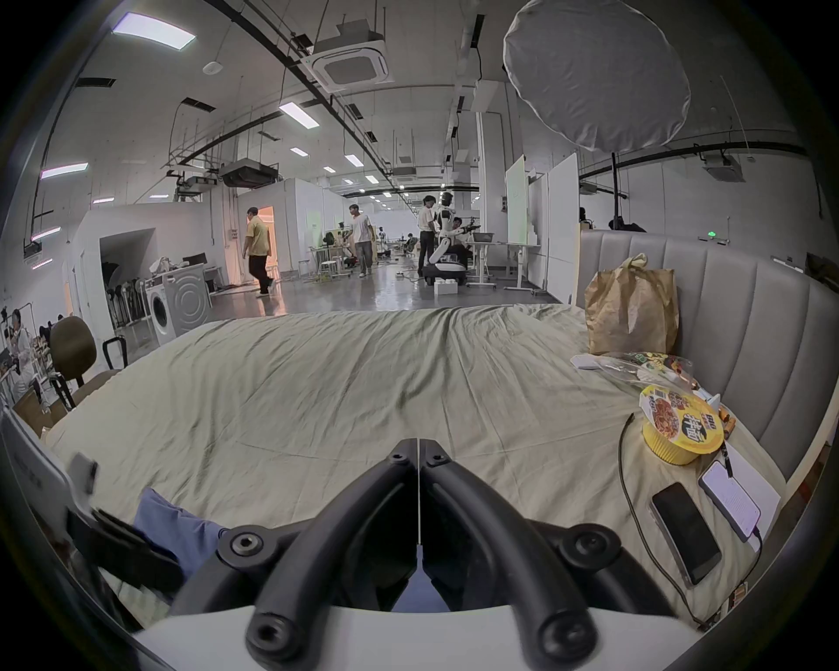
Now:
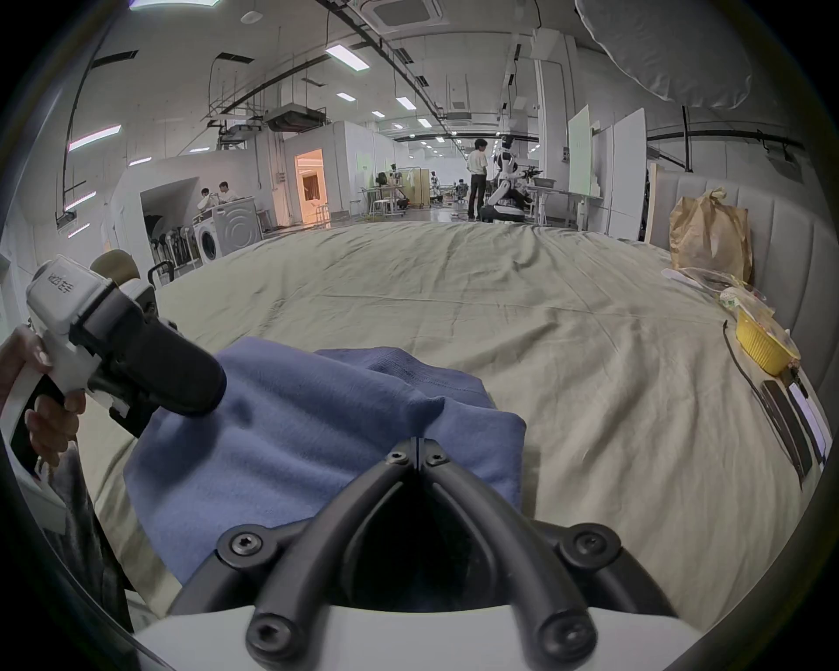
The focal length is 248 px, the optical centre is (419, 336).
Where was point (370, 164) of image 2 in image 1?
[319, 222]
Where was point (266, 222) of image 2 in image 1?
[218, 280]
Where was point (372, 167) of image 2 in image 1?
[321, 224]
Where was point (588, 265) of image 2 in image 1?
[483, 376]
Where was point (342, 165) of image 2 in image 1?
[292, 224]
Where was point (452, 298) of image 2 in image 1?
[331, 454]
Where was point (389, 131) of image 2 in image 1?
[339, 186]
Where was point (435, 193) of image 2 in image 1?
[383, 248]
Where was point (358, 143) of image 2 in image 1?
[308, 200]
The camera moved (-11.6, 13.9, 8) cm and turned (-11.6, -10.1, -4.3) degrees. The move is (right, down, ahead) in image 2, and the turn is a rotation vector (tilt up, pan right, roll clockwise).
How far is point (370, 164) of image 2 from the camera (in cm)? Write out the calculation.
In image 1: (319, 222)
Lens distortion: too large to triangulate
Estimated depth ≈ 610.9 cm
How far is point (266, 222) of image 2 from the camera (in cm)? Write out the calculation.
In image 1: (218, 280)
Lens distortion: too large to triangulate
Estimated depth ≈ 581.9 cm
